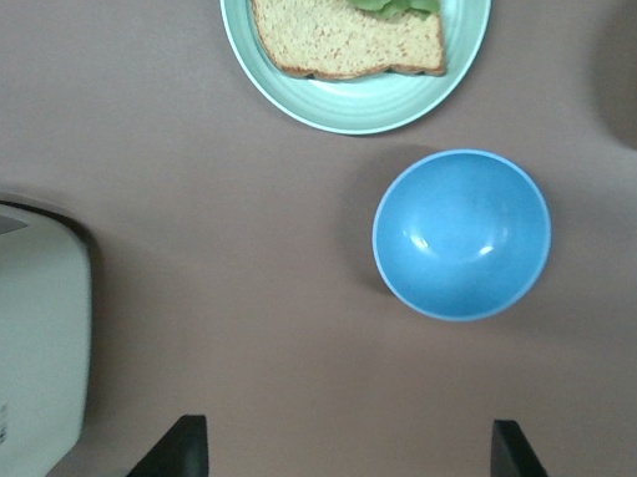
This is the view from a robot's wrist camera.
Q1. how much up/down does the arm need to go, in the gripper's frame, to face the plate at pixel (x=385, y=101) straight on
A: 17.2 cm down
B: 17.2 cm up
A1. B

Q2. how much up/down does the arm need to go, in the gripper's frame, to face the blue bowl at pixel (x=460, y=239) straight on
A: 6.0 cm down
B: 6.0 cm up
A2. B

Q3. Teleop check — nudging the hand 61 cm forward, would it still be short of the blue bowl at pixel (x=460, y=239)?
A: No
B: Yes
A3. A

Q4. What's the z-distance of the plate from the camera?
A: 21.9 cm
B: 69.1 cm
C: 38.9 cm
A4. C

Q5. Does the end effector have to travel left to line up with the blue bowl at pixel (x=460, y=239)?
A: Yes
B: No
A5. B

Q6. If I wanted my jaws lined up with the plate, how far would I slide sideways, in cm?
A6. 1.4 cm to the right.

